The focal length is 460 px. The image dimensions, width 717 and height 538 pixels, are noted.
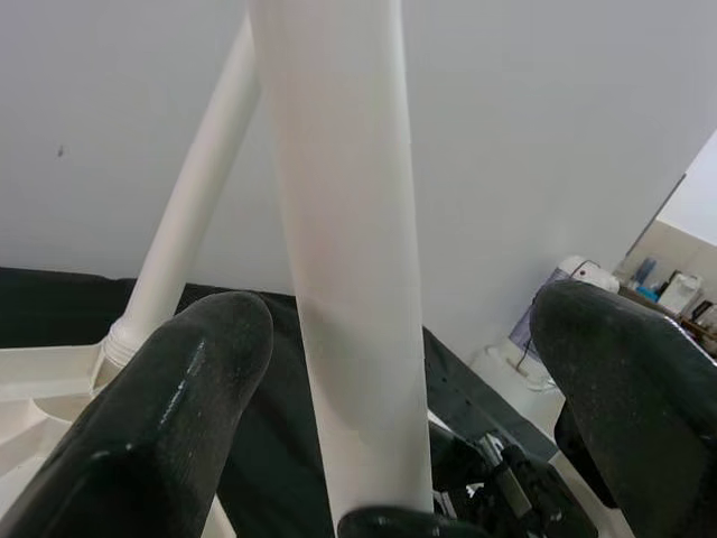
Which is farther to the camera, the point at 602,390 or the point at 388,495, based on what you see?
the point at 388,495

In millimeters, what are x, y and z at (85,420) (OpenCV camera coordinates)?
(-36, 20, 59)

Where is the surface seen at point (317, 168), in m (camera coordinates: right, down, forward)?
(-0.009, -0.020, 0.092)

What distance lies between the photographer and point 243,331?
0.085m

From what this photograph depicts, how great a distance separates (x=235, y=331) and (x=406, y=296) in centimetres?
3.9

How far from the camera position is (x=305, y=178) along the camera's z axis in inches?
3.69

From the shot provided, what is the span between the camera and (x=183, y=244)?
386 millimetres

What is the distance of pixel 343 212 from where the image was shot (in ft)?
0.307

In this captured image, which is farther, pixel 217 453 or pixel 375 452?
pixel 375 452

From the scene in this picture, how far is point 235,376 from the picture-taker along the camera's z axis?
7.9 cm

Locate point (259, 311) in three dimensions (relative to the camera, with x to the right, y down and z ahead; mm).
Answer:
(-21, 9, 91)

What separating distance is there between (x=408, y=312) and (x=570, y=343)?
34 millimetres

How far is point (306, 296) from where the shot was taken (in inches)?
3.97

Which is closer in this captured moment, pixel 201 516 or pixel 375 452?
pixel 201 516

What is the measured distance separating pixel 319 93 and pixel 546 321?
0.217 ft

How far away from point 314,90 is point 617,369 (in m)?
0.073

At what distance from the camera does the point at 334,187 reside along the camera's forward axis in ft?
0.304

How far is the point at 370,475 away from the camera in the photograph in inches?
4.36

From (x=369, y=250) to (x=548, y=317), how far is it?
4.0 cm

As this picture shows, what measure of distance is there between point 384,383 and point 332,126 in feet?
0.187

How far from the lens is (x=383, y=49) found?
0.292 feet
